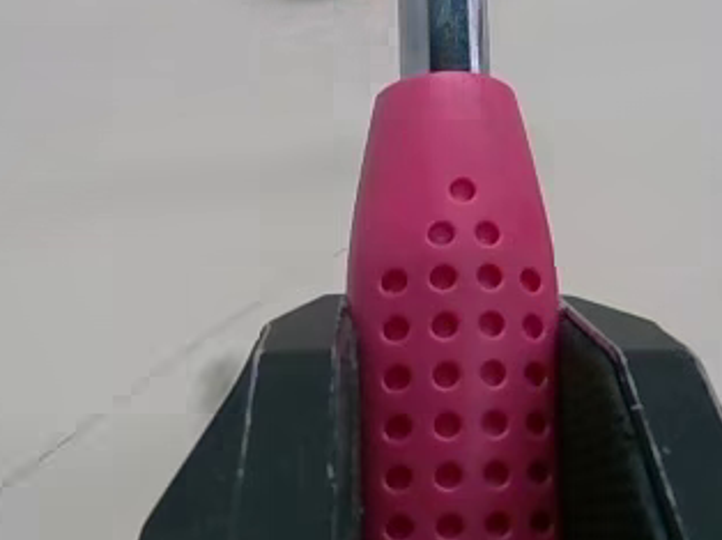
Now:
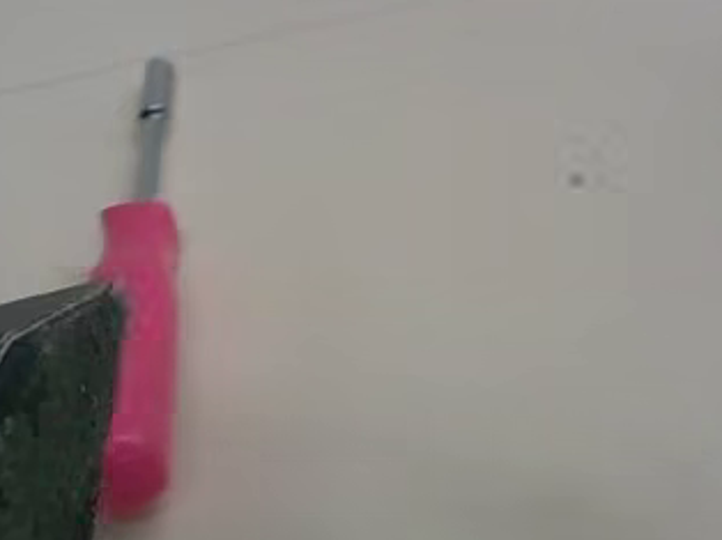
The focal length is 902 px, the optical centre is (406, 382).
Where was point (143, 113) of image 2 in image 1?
hidden
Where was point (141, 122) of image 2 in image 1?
hidden
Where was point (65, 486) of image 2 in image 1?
on the gripper
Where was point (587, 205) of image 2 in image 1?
hidden
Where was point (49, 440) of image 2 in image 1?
on the gripper
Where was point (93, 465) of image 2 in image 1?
on the gripper
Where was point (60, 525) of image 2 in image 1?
on the gripper
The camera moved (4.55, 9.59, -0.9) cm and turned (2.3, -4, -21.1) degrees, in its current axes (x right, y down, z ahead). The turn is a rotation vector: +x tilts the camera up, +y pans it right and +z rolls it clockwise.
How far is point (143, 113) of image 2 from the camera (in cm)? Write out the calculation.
Match in image 1: hidden, so can't triangulate
Depth by eye ~ 28.9 cm
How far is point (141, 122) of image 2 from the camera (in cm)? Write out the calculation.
Match in image 1: hidden, so can't triangulate
Depth by eye ~ 28.7 cm
